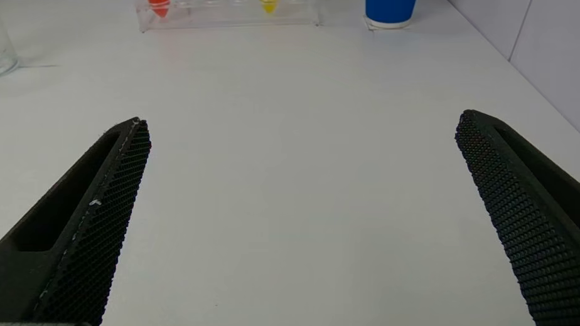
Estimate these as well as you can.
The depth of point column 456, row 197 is 296 mm.
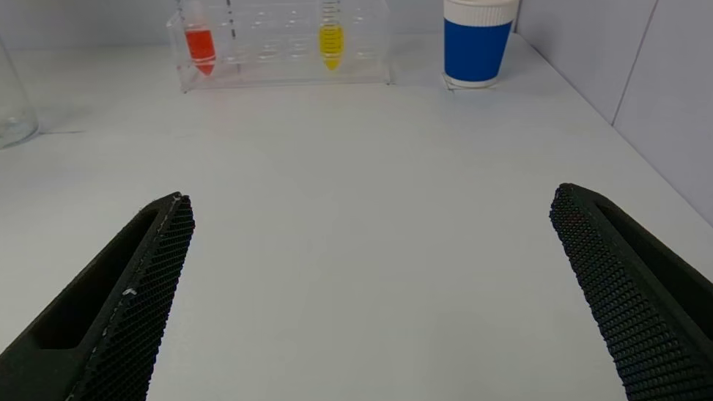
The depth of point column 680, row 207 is 356 mm.
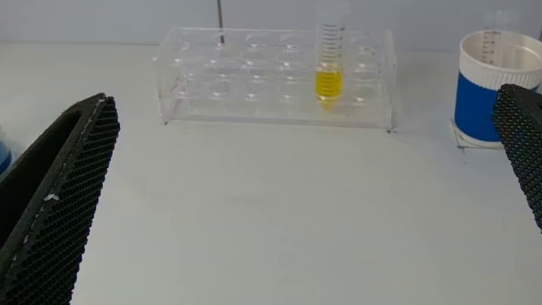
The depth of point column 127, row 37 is 663 mm.
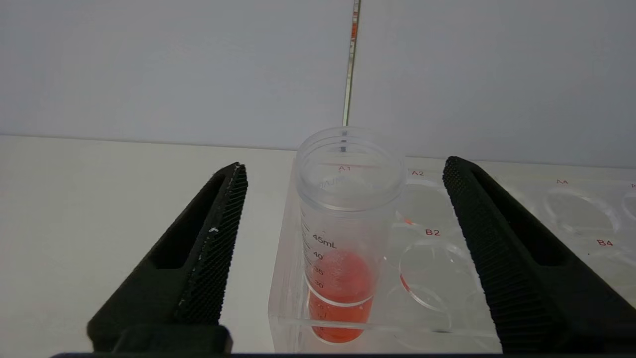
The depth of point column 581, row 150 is 270 mm.
